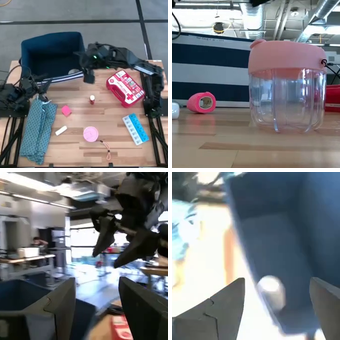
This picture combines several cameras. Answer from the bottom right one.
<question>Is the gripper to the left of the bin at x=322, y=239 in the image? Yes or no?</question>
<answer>yes</answer>
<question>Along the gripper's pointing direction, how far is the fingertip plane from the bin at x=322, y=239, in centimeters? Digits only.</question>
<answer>34.4</answer>
